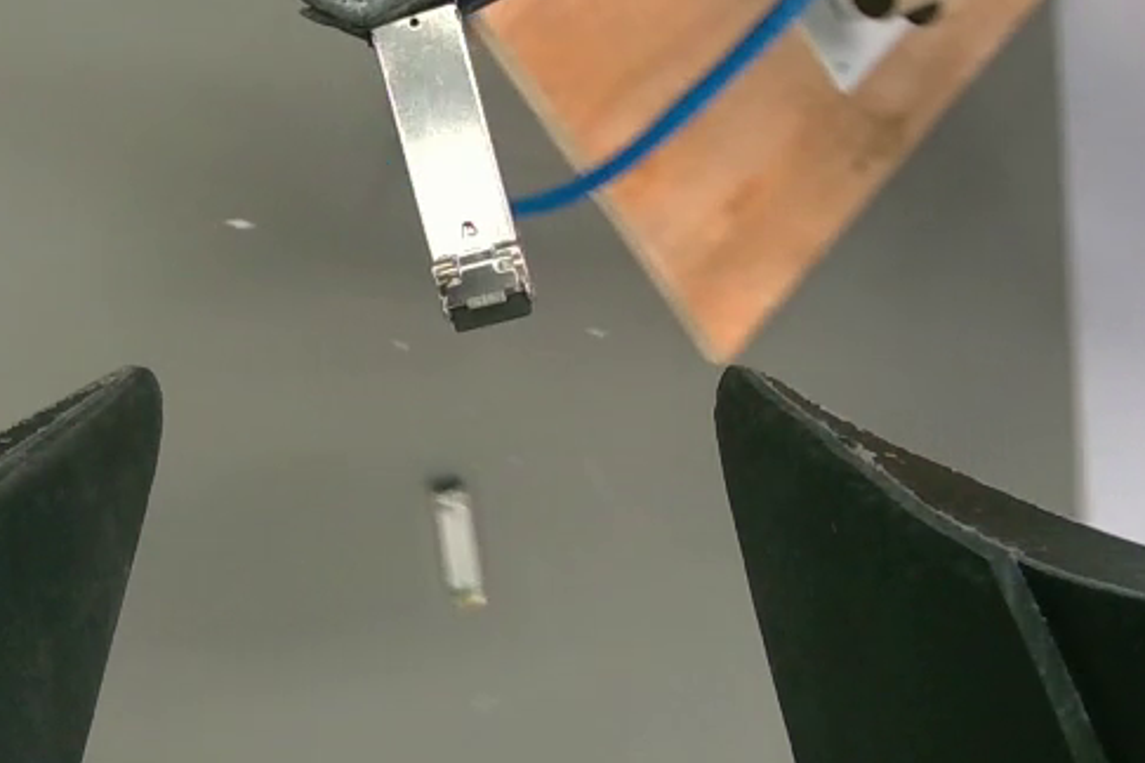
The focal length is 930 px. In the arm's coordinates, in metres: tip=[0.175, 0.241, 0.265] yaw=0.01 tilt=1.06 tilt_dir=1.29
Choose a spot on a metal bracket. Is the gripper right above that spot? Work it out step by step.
Metal bracket: pixel (479, 271)
Spot straight below the gripper: (158, 383)
Error right in the picture: about 0.000 m
Error up in the picture: about 0.018 m
Picture right, in the arm's axes = (cos(yaw), sin(yaw)) = (cos(0.01), sin(0.01)) = (1.000, 0.010)
Picture up, in the arm's axes = (-sin(yaw), cos(yaw)) = (-0.010, 1.000)
Move = error right * picture right + error up * picture up = 0.000 * (1.000, 0.010) + 0.018 * (-0.010, 1.000) = (0.000, 0.018) m
Target = tip + move = (0.175, 0.241) + (0.000, 0.018) = (0.175, 0.259) m
Length of the move = sqrt(0.000^2 + 0.018^2) = 0.018 m
Lined up (within 0.02 m)? 0.018 < 0.02, so yes
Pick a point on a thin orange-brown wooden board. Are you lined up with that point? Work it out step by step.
Thin orange-brown wooden board: pixel (731, 213)
Spot straight below the gripper: (158, 383)
Error right in the picture: about 0.290 m
Error up in the picture: about 0.092 m
Picture right, in the arm's axes = (cos(yaw), sin(yaw)) = (cos(0.01), sin(0.01)) = (1.000, 0.010)
Picture up, in the arm's axes = (-sin(yaw), cos(yaw)) = (-0.010, 1.000)
Move = error right * picture right + error up * picture up = 0.290 * (1.000, 0.010) + 0.092 * (-0.010, 1.000) = (0.289, 0.095) m
Target = tip + move = (0.175, 0.241) + (0.289, 0.095) = (0.464, 0.336) m
Length of the move = sqrt(0.289^2 + 0.095^2) = 0.304 m
Lined up (within 0.02 m)? 0.304 >= 0.02, so no
